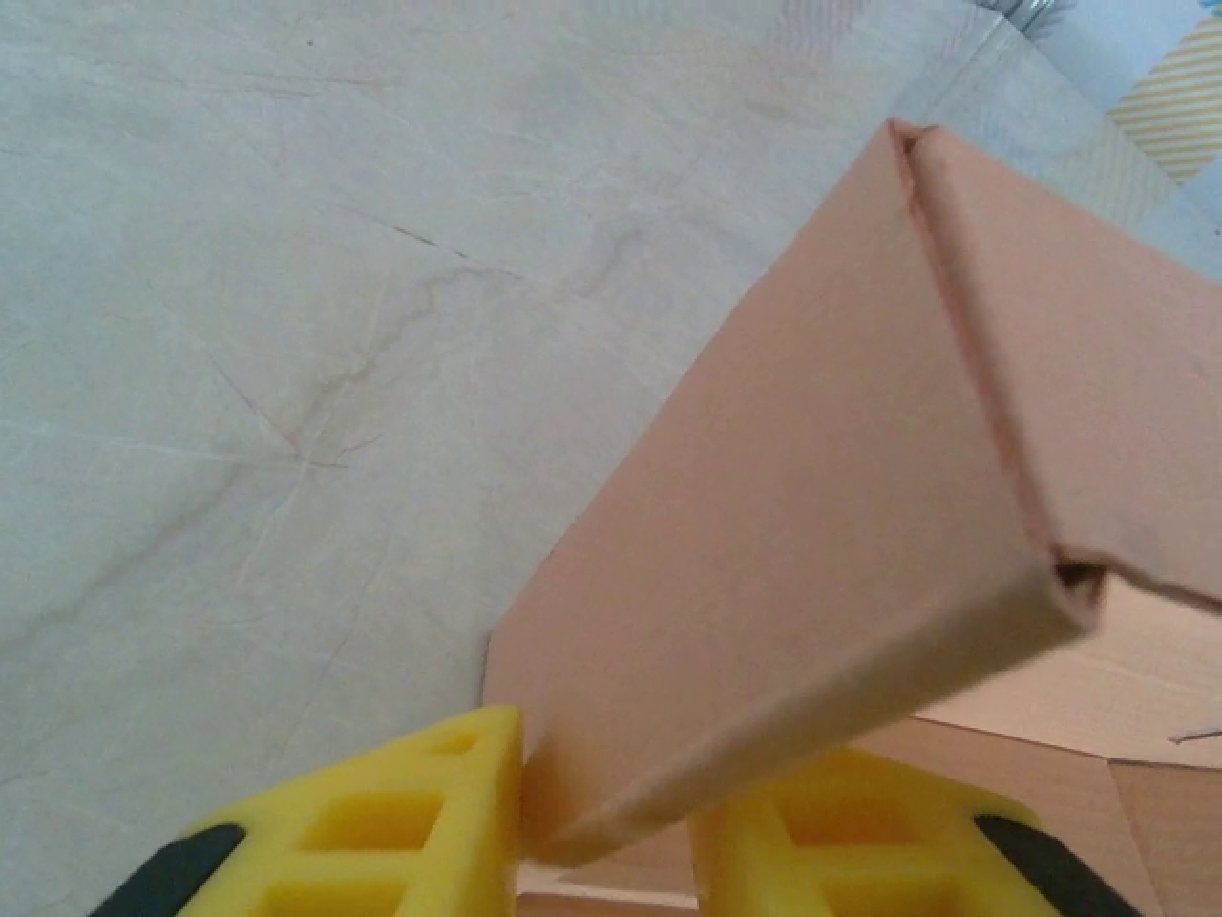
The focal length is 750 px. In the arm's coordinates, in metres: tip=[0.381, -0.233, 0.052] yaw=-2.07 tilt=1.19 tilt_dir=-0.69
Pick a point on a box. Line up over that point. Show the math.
Box: pixel (820, 514)
Going straight down, the gripper lands at: (606, 744)
Error right in the picture ≈ -0.008 m, ignoring height (the point only appears right of the landing spot because of the viewpoint)
Error up in the picture ≈ -0.001 m
Picture right, in the arm's axes = (cos(yaw), sin(yaw)) = (cos(-2.07), sin(-2.07)) = (-0.479, -0.878)
Picture up, in the arm's axes = (-sin(yaw), cos(yaw)) = (0.878, -0.479)
Move = error right * picture right + error up * picture up = -0.008 * (-0.479, -0.878) + (-0.001) * (0.878, -0.479) = (0.003, 0.008) m
Goal = tip + move = (0.381, -0.233) + (0.003, 0.008) = (0.384, -0.225) m
Distance to move = sqrt(0.003^2 + 0.008^2) = 0.009 m
Lined up already (within 0.02 m)? 0.009 < 0.02, so yes
